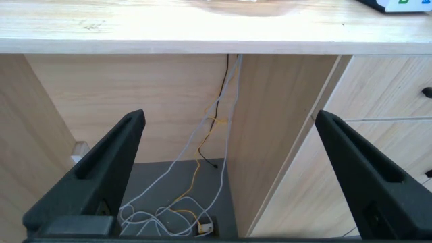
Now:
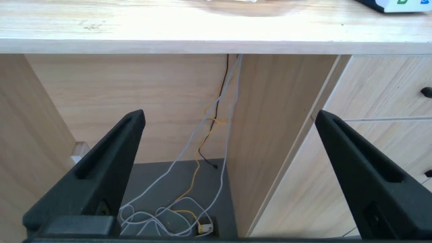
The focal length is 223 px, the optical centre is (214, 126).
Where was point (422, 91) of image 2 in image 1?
[423, 91]
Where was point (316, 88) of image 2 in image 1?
[316, 88]
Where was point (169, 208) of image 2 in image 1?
[169, 208]
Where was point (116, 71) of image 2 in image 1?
[116, 70]
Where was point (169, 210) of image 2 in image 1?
[169, 210]
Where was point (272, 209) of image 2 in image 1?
[272, 209]
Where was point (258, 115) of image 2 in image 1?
[258, 115]
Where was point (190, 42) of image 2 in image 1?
[190, 42]
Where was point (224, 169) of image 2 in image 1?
[224, 169]
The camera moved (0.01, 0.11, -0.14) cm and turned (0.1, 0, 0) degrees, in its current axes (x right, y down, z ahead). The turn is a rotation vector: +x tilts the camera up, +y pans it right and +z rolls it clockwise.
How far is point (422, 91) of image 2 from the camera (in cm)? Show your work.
Same point in image 1: (423, 91)
Lens distortion: small
With the camera's turn undone = (423, 91) rotated by (-0.1, 0, 0) degrees = (423, 91)
Shift in x = 423 - 422 = 1 px, too small to triangulate
Depth by eye: about 39.1 cm
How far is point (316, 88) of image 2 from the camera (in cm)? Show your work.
Same point in image 1: (316, 88)
Lens distortion: small
With the camera's turn undone = (316, 88) rotated by (-0.1, 0, 0) degrees = (316, 88)
Shift in x = 316 - 316 = 0 px, too small to triangulate
Depth by eye: about 37.6 cm
